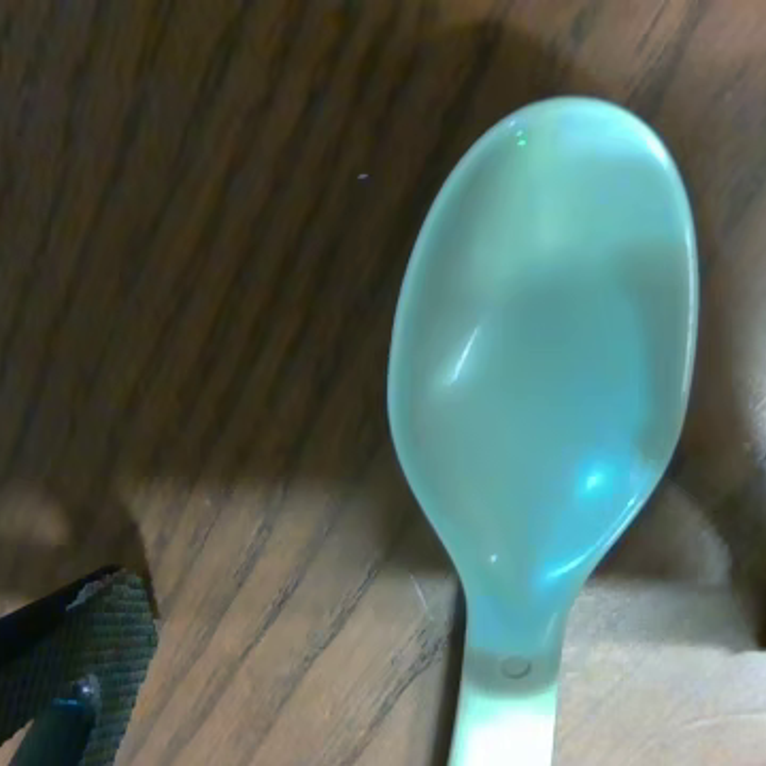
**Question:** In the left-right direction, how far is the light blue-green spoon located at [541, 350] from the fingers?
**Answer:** right by 1.0cm

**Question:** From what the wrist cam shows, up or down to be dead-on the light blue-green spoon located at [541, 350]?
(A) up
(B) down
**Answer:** A

